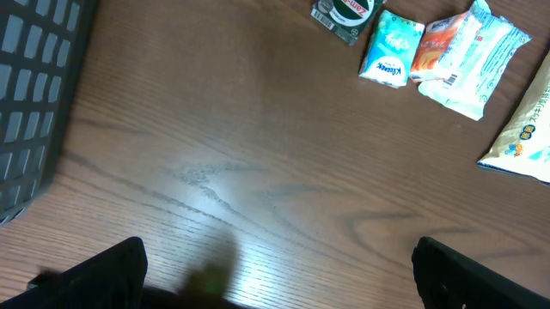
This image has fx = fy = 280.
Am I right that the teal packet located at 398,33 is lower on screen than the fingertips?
No.
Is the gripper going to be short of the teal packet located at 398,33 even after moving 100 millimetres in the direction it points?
Yes.
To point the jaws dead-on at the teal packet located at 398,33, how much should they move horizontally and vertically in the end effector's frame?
13.9 centimetres to the right and 5.8 centimetres up.
